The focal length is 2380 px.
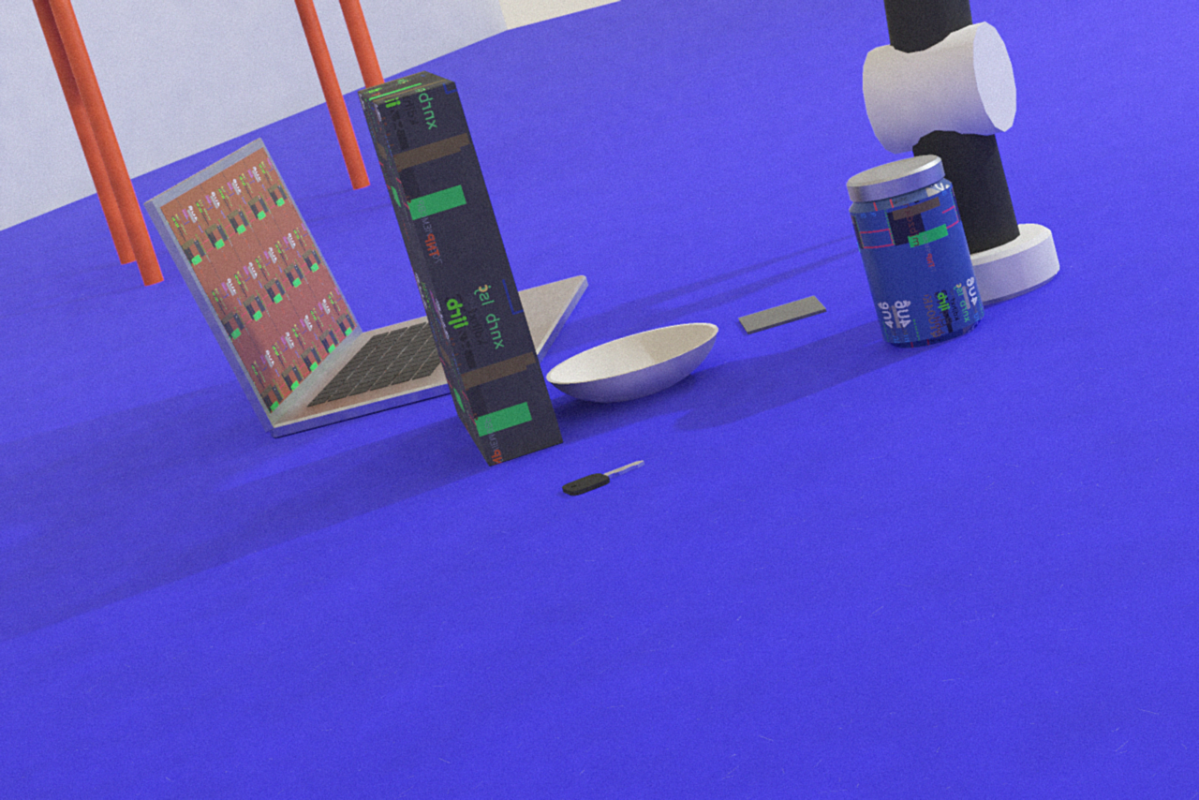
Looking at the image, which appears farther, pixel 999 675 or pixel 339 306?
pixel 339 306

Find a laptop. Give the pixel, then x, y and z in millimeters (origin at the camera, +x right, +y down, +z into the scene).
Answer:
(302, 304), at (-272, -87, 2175)

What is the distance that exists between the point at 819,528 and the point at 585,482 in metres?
0.264

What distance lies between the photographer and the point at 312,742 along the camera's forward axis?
1198mm

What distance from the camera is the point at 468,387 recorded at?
165.3cm

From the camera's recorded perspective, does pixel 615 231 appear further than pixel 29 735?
Yes

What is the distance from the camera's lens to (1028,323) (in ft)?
5.313

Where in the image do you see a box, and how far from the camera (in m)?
[460, 264], 1.637 m

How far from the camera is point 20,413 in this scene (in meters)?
2.514

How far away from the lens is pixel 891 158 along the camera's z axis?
249.0cm

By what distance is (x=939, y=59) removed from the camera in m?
1.683

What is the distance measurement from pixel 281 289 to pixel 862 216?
0.692 metres

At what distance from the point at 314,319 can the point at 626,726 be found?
115.3 cm

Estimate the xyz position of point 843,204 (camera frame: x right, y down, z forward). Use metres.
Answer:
(0.236, -0.189, 2.299)

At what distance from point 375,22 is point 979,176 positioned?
473.6cm

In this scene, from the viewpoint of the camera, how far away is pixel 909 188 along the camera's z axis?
5.291ft

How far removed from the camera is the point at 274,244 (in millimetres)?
2177

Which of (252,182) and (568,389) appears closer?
(568,389)

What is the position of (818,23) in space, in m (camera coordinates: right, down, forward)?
(0.388, -0.667, 4.221)
